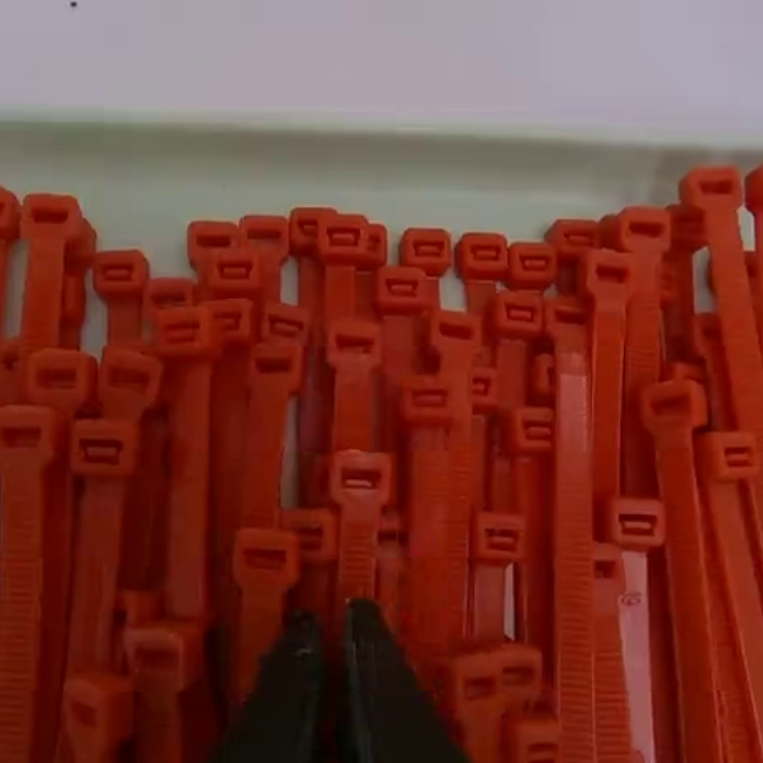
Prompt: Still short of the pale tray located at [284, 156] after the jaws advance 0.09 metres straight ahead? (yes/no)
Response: No

